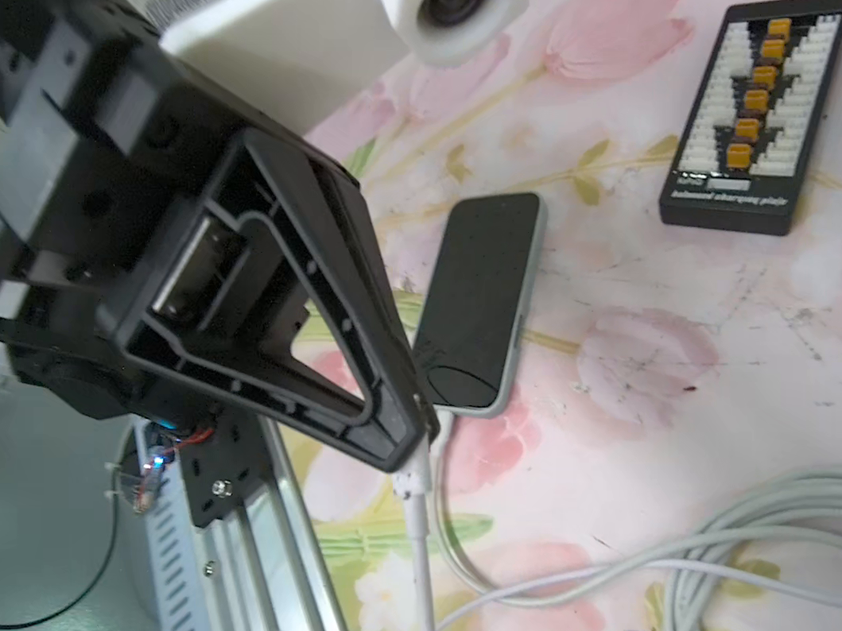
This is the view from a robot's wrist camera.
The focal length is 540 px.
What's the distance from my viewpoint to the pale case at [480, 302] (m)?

Depth: 0.348 meters.

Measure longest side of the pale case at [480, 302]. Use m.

It measures roughly 0.150 meters.

